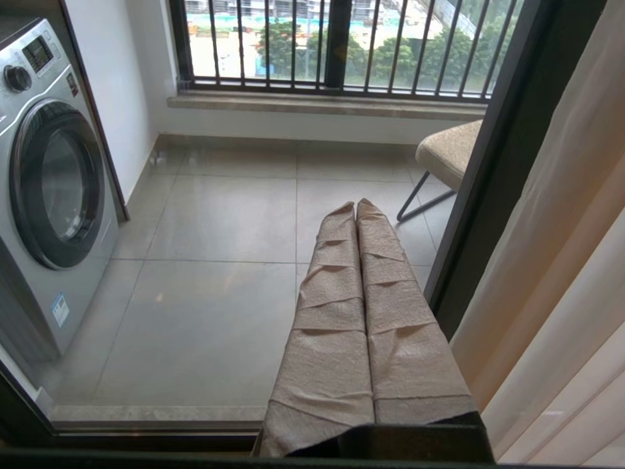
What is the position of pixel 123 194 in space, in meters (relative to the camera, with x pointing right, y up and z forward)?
(-0.739, 0.155, 1.652)

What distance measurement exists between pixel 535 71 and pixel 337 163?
5.062 feet

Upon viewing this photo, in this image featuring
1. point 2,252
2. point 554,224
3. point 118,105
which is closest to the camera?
point 554,224

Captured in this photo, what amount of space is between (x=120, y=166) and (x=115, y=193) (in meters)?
0.11

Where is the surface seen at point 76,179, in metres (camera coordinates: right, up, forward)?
(-0.691, 0.160, 1.239)

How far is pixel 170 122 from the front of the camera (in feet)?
6.68

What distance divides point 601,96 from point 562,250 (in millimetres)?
128

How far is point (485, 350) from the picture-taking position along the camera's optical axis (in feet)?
1.53

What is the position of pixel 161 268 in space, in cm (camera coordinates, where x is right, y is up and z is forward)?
(-54.6, -12.0, 152.3)

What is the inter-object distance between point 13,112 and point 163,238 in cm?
72.9

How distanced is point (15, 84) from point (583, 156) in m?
1.13

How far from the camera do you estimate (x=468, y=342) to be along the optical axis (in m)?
0.48

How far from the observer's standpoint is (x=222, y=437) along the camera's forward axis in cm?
111.6

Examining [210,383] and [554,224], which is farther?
[210,383]

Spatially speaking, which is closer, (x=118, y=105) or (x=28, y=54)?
(x=28, y=54)

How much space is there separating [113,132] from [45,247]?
2.055 ft

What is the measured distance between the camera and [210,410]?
1.16 metres

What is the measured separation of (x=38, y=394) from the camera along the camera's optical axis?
1.10m

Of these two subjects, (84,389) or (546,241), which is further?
(84,389)

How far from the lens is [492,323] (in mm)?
441

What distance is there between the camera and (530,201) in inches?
14.78

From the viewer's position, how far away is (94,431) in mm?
1064

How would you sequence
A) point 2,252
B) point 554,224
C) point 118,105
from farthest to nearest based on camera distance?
1. point 118,105
2. point 2,252
3. point 554,224
